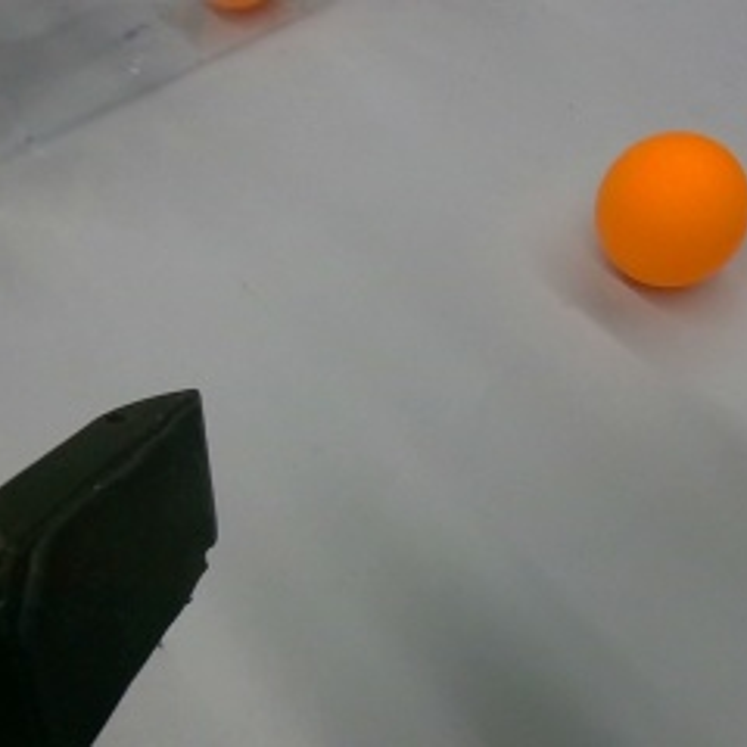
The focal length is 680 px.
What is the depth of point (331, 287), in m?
0.193
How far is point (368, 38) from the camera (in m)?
0.254
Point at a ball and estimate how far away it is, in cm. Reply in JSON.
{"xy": [673, 210], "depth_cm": 16.3}
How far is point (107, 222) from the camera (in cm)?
20.7
